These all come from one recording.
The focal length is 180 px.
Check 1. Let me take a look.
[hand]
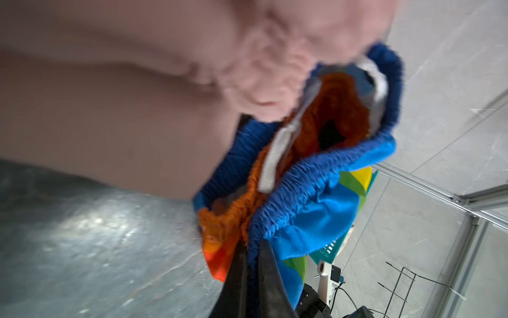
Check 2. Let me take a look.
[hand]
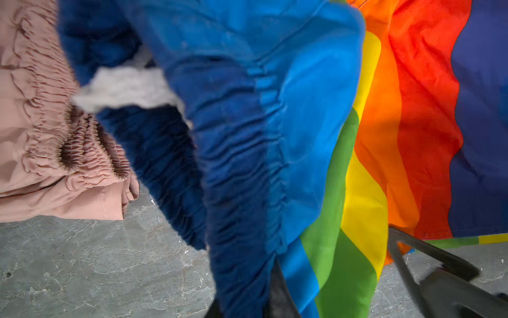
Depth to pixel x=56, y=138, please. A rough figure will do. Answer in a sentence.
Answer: Pixel x=56, y=138 has a depth from the camera of 14 cm.
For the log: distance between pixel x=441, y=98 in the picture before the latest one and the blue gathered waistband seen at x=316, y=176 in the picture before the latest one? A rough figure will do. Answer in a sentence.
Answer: distance from pixel x=441, y=98 in the picture before the latest one to the blue gathered waistband seen at x=316, y=176 in the picture before the latest one is roughly 52 cm
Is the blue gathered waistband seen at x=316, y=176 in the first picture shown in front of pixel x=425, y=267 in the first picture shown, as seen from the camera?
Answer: yes
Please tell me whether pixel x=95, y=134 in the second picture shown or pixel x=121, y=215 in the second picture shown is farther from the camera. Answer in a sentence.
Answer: Comparing pixel x=95, y=134 in the second picture shown with pixel x=121, y=215 in the second picture shown, the object at greater depth is pixel x=121, y=215 in the second picture shown.
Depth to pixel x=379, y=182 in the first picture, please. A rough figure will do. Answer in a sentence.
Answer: Seen from the camera, pixel x=379, y=182 in the first picture lies at a depth of 80 cm.
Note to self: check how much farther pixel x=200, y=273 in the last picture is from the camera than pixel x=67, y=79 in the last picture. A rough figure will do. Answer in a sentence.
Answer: From the camera, pixel x=200, y=273 in the last picture is more distant than pixel x=67, y=79 in the last picture by 9 cm.
